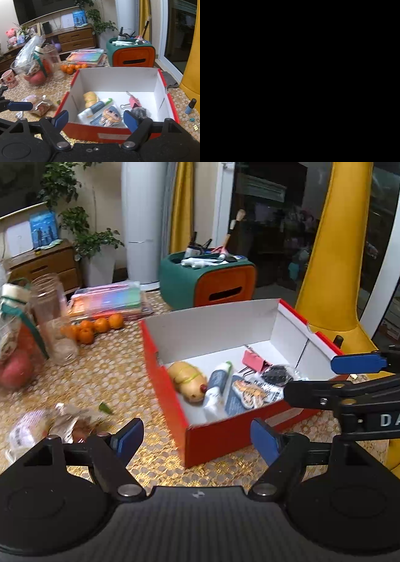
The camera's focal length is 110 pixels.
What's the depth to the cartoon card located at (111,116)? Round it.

0.28 m

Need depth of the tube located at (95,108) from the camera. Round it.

0.30 m

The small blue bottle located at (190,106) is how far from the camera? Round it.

0.27 m

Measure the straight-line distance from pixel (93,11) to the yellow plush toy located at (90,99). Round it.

1.57 m

